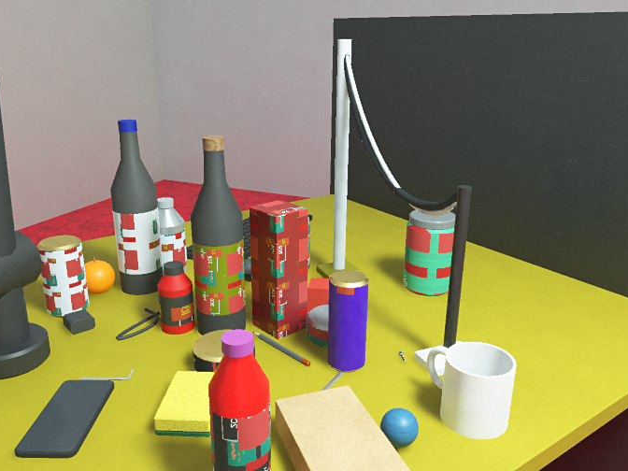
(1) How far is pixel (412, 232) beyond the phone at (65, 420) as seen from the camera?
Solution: 330 mm
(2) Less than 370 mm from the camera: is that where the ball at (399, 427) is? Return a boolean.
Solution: False
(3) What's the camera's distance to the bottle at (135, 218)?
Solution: 980 mm
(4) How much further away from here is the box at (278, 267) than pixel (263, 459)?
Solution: 278 mm
